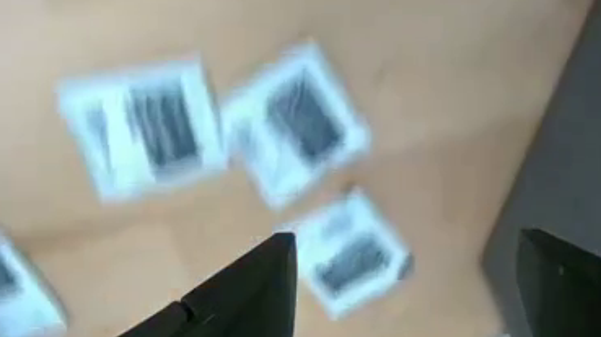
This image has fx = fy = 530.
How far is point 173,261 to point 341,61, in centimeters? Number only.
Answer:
11.9
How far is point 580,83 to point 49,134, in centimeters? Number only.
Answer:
22.1
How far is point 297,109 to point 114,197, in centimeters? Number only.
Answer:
8.6
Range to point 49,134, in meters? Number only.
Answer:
0.218
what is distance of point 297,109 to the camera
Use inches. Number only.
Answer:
8.7
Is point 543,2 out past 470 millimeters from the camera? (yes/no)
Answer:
no
